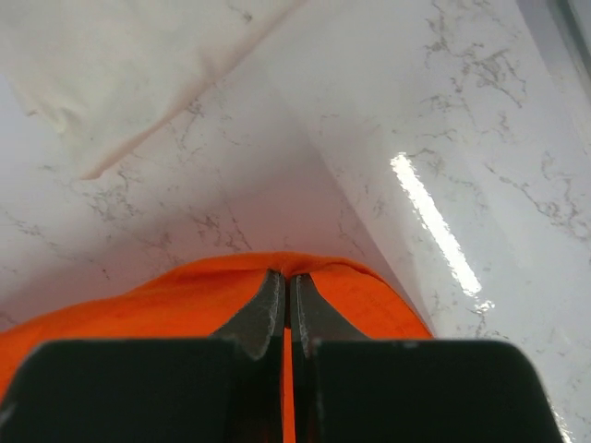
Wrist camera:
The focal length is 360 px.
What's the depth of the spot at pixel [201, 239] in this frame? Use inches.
9.9
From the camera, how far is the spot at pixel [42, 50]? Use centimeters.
21.4
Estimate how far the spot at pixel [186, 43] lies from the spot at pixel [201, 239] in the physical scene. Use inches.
4.8
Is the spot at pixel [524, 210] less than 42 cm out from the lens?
yes
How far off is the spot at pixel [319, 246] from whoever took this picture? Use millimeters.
237
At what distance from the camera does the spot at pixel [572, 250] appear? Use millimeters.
208
